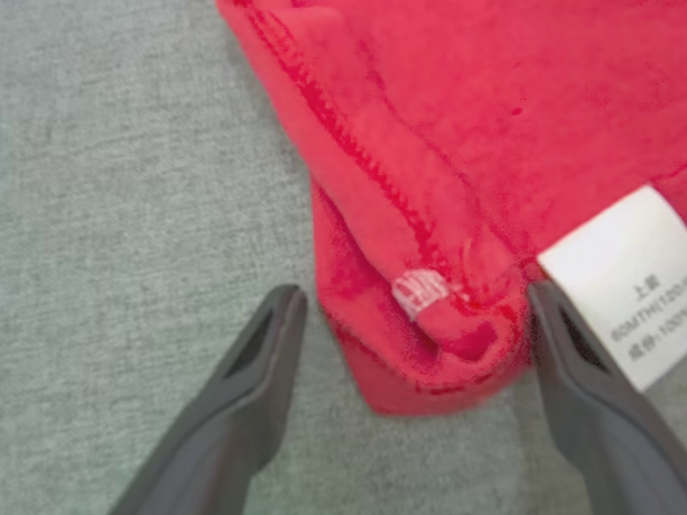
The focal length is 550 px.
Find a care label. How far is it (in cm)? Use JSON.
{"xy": [638, 283], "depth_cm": 9.6}
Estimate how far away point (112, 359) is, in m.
0.101
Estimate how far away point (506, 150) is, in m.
0.110
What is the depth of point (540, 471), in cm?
8.9
